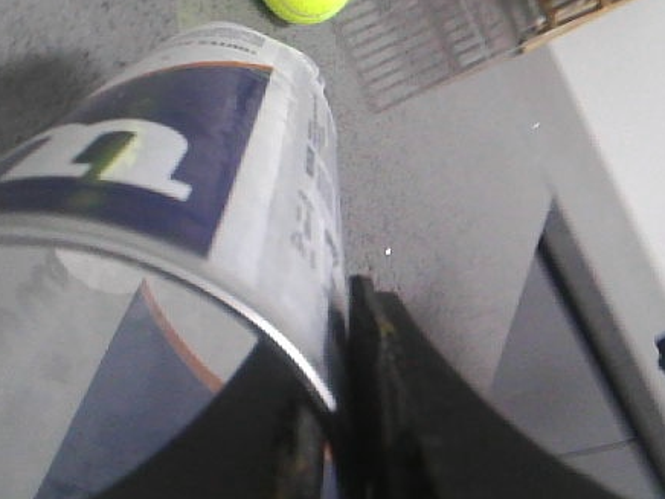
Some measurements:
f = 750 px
Relative to the camera, pixel (183,87) sits at a depth of 15 centimeters.
From the lens, pixel (395,260) is about 52 centimeters away.
Seen from the camera, pixel (293,395) lies at a depth of 9 centimeters.
As far as I can tell, pixel (330,8) is 45 centimeters from the camera.
Pixel (98,235) is at a depth of 9 centimeters.
